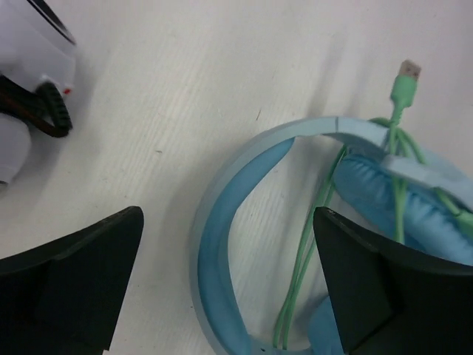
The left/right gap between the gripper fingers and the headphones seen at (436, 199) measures 11.7 cm right.
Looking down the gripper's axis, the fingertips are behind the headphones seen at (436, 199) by 1.2 cm.
